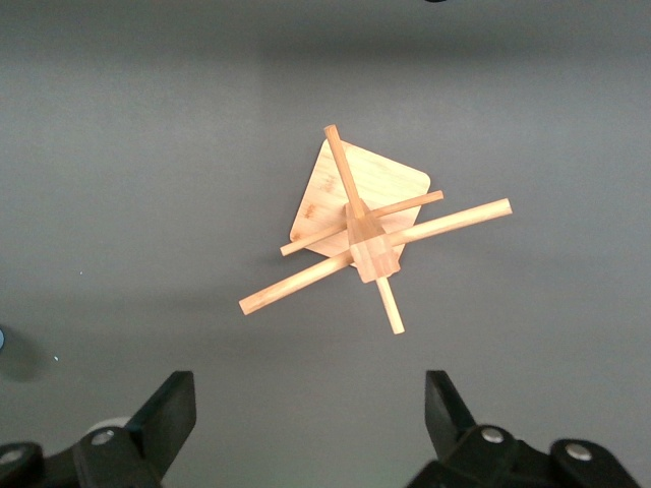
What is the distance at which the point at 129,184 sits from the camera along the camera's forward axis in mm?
581

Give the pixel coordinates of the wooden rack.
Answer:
(356,229)

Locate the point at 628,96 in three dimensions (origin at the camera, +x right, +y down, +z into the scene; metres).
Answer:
(0.412, -0.206, 0.537)

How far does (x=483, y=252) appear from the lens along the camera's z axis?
58.0 centimetres

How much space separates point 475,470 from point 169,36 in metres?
0.62

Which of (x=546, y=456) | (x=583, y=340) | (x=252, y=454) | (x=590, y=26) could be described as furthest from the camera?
(x=252, y=454)

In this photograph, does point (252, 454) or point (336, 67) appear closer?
point (336, 67)

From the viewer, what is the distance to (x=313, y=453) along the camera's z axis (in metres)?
0.65

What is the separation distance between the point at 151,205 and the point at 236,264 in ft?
0.51

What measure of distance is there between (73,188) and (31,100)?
0.14 meters

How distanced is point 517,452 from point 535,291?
1.818ft

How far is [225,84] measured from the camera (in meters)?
0.55

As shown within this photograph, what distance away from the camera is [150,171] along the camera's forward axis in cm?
57.6

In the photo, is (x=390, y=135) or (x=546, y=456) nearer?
(x=546, y=456)

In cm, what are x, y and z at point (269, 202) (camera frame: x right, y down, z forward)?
(-8.7, -6.3, 57.8)

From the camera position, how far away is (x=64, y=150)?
0.58 metres

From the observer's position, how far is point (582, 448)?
94 millimetres

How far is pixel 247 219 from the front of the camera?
0.58m
